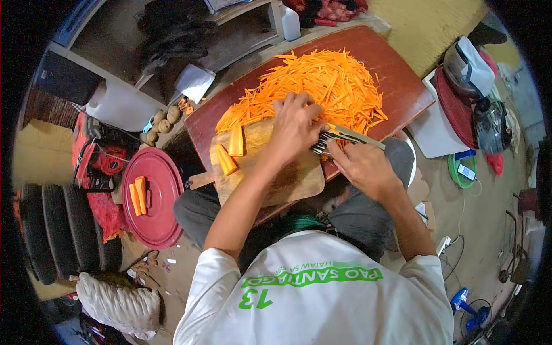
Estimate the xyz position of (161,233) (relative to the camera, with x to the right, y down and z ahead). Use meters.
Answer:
(-0.516, 0.225, 0.599)

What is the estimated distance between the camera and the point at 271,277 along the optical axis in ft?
0.921

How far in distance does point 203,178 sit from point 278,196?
23.4 centimetres

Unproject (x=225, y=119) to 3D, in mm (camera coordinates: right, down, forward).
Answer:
(-175, -188, 499)

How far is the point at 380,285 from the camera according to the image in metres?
0.211

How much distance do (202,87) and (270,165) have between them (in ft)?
1.745

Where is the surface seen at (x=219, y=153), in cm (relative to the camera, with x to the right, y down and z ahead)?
(-17.8, -7.7, 47.1)

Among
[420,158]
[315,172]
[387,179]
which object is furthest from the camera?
[420,158]

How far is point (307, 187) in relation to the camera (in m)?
0.446

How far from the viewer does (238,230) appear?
1.045ft

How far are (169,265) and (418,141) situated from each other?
1.838 meters

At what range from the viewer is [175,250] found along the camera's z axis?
0.962 metres

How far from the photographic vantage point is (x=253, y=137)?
1.521ft

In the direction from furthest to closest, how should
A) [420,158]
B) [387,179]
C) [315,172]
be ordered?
[420,158], [315,172], [387,179]

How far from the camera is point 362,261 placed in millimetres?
289

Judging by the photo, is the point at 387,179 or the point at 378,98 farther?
the point at 378,98

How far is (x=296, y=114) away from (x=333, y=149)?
0.103m

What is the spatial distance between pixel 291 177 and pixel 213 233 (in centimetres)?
23.4

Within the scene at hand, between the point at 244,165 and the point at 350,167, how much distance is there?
28.6 cm

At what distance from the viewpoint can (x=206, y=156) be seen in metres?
0.515

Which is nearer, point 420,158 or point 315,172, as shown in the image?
point 315,172

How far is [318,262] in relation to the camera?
0.977 feet

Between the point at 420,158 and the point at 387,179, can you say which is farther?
the point at 420,158
